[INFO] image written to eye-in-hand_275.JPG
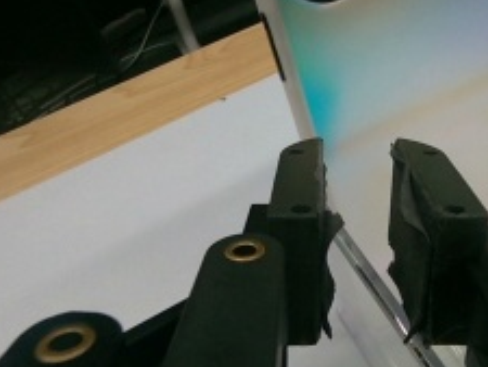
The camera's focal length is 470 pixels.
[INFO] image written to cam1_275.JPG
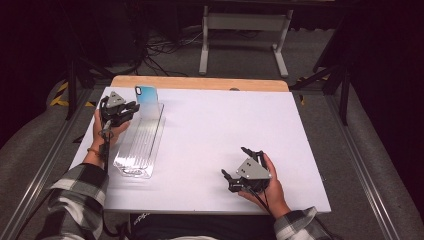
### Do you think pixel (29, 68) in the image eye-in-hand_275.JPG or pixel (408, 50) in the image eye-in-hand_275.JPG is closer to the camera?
pixel (408, 50) in the image eye-in-hand_275.JPG

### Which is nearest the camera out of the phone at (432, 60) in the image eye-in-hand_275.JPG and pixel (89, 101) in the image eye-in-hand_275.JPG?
phone at (432, 60) in the image eye-in-hand_275.JPG

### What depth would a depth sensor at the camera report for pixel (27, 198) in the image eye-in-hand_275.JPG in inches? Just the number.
10.5

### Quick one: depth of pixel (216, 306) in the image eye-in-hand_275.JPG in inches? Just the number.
2.5

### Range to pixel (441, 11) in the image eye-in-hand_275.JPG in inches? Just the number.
4.1

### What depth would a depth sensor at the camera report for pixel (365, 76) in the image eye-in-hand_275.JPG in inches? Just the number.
4.2

